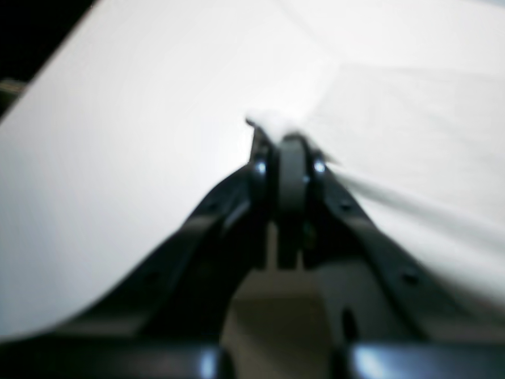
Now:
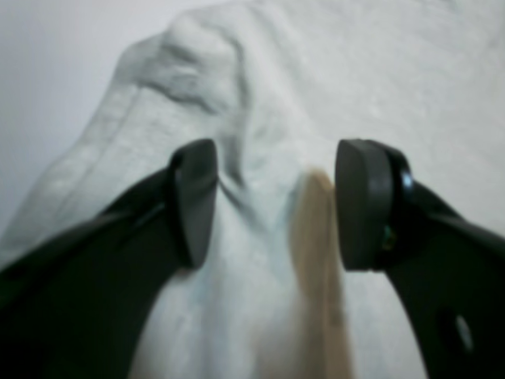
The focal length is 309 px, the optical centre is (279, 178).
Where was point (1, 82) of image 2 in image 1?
[199, 155]
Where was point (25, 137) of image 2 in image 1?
[211, 170]
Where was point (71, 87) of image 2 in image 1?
[220, 152]
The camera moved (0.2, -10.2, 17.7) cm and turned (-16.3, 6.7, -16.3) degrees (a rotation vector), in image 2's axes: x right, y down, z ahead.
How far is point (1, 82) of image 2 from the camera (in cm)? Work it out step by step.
In image 1: (199, 155)
Lens distortion: small
Corrected for the turn = (199, 155) rotated by (16.3, -6.7, 16.3) degrees = (176, 30)
Parallax in x = 176 - 1 = 175 px
Pixels from centre = 176 - 279 = -103 px
Depth = (focal length * move right - pixels from centre * move ahead) / parallax = (309 * 0.2 - (-103) * 17.7) / 175 = (61.8 - (-1823.1)) / 175 = 1884.9 / 175 = 10.8 cm
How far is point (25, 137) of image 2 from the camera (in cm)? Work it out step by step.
In image 1: (211, 170)
Lens distortion: small
Corrected for the turn = (211, 170) rotated by (16.3, -6.7, 16.3) degrees = (186, 52)
Parallax in x = 186 - 25 = 161 px
Pixels from centre = 186 - 279 = -93 px
Depth = (focal length * move right - pixels from centre * move ahead) / parallax = (309 * 0.2 - (-93) * 17.7) / 161 = (61.8 - (-1646.1)) / 161 = 1707.9 / 161 = 10.6 cm
